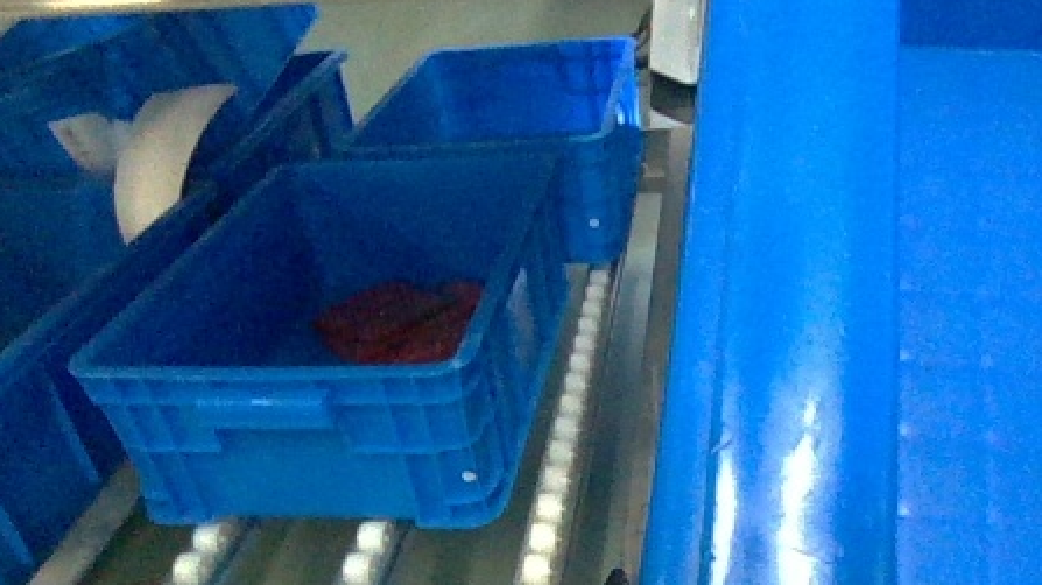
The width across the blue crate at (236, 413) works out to 17 inches.
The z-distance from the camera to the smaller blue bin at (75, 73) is 42 inches.
